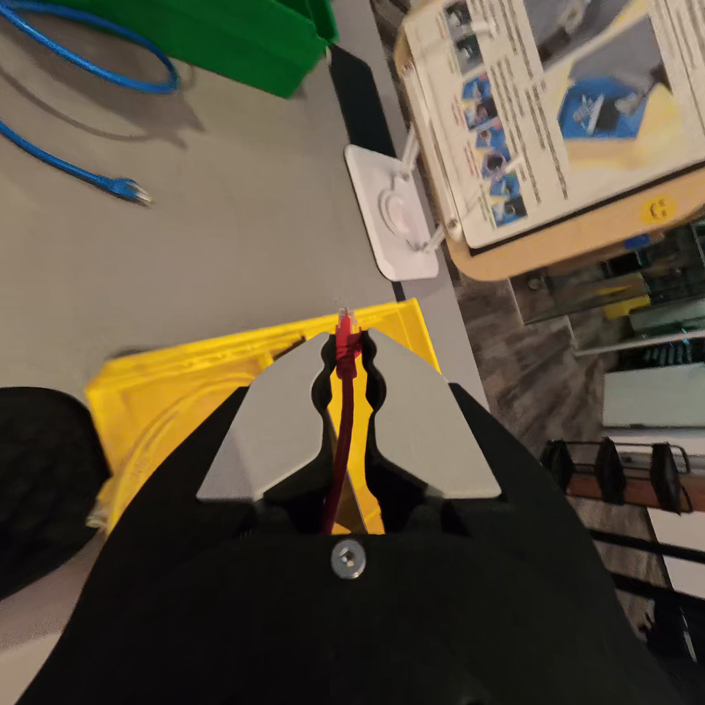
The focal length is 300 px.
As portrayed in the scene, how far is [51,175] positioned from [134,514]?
32.0 centimetres

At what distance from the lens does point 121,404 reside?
199 mm

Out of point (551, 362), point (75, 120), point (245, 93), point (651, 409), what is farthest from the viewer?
point (651, 409)

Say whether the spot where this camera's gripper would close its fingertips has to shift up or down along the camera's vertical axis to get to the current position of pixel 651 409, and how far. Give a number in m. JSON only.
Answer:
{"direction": "down", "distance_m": 0.624}

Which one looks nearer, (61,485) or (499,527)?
(499,527)

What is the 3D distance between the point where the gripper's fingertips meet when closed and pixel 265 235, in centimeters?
26.4

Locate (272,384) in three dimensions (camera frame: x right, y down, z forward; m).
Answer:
(-0.026, 0.010, 0.096)

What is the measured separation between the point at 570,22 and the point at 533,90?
5.7 centimetres

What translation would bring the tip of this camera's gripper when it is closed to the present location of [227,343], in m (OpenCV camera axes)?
(-0.083, 0.001, 0.054)

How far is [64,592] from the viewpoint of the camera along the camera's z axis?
20.0cm

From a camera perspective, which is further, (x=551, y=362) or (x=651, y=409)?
(x=651, y=409)

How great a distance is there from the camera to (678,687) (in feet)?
2.309

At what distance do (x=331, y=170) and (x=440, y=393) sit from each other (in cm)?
45.1

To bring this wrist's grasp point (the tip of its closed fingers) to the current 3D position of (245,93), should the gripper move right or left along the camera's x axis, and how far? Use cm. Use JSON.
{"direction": "left", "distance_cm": 13.2}

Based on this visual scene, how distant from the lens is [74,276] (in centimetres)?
23.6

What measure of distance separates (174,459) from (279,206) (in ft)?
1.201

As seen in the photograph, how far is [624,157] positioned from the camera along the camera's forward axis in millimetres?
281

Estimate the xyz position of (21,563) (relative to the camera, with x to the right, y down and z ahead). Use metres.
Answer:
(-0.201, 0.128, 0.179)

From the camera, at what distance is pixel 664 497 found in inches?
66.42

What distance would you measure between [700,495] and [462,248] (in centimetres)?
284.3

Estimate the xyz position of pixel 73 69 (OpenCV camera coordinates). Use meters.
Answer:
(-0.247, -0.250, 0.262)

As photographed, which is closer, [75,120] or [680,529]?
[75,120]

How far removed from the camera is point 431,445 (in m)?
0.075

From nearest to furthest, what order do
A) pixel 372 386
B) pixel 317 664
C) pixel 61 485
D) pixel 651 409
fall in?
pixel 317 664 → pixel 372 386 → pixel 61 485 → pixel 651 409

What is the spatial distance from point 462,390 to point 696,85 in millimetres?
392

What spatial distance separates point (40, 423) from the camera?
19.6cm

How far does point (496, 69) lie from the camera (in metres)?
0.319
